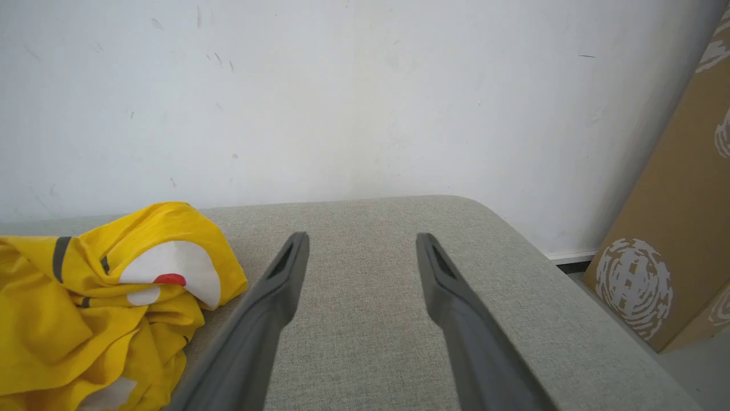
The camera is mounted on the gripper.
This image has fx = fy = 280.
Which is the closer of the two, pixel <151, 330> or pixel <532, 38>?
Pixel <151, 330>
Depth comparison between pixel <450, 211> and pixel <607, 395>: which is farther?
Pixel <450, 211>
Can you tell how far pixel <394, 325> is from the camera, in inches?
9.6 inches
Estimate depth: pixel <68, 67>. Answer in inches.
16.2 inches
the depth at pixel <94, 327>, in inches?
6.4 inches
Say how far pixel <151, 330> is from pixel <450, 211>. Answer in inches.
15.1 inches
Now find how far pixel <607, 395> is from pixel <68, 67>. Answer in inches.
30.1 inches
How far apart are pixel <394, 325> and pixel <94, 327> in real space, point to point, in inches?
8.2 inches
